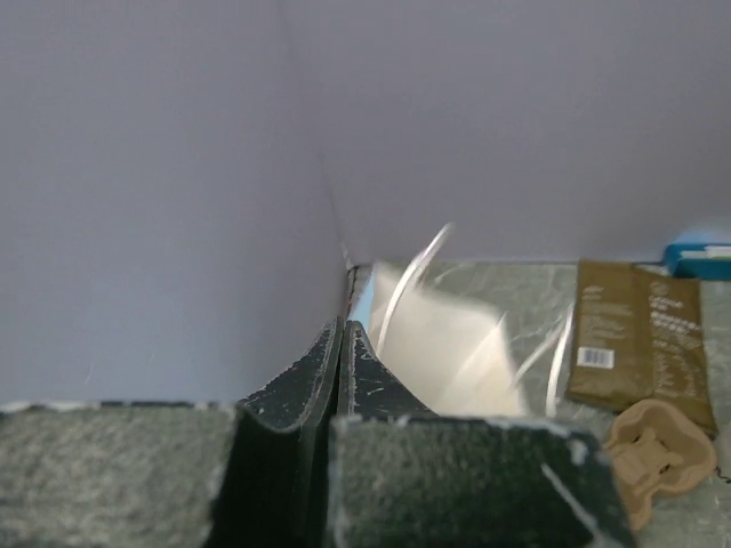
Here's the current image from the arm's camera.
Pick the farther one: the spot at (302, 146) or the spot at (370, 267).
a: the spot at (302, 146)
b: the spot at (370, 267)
b: the spot at (370, 267)
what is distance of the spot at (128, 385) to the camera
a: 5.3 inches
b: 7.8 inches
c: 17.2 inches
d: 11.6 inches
d: 11.6 inches
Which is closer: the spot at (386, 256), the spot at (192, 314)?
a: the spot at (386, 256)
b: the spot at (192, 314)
b: the spot at (192, 314)
